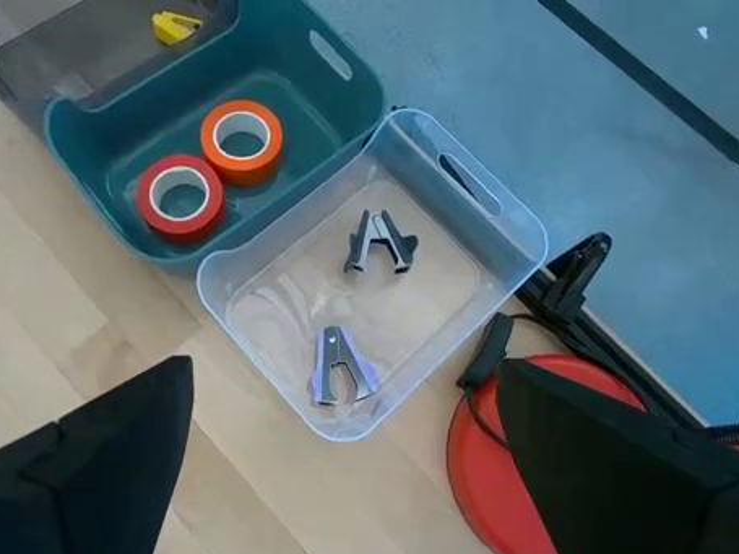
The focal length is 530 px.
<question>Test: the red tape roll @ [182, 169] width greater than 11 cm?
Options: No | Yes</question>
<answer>No</answer>
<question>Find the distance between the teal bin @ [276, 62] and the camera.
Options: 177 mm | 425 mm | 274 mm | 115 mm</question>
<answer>425 mm</answer>
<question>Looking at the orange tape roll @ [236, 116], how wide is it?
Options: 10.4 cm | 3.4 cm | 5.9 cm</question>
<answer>5.9 cm</answer>
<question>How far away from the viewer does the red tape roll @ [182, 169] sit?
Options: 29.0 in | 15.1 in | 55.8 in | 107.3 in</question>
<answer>15.1 in</answer>
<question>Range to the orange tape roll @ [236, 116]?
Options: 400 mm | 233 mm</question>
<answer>400 mm</answer>
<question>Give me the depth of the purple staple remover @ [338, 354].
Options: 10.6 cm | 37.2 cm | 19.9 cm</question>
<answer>37.2 cm</answer>
